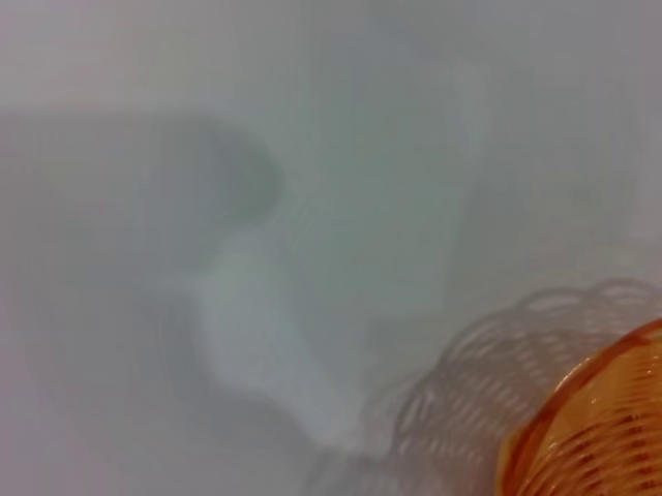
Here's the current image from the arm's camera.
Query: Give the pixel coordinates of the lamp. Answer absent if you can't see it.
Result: absent
Query: Point to the basket. Answer absent if you can't see it.
Result: (600, 424)
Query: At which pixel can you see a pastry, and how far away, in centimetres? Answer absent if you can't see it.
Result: absent
